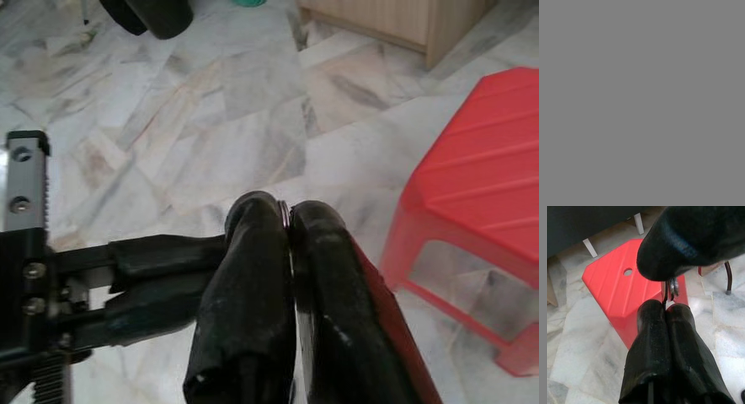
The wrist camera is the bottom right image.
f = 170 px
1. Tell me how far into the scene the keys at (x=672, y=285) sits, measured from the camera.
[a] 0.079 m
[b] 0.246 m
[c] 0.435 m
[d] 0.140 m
[a]
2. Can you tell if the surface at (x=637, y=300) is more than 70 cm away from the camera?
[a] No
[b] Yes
[a]
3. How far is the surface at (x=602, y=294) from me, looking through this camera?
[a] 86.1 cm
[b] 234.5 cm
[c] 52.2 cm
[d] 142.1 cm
[c]
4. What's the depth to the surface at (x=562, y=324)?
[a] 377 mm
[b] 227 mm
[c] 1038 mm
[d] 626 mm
[c]
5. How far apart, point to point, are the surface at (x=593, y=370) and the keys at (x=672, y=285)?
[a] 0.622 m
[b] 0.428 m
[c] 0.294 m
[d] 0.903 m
[d]
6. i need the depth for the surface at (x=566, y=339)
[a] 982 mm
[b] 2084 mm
[a]
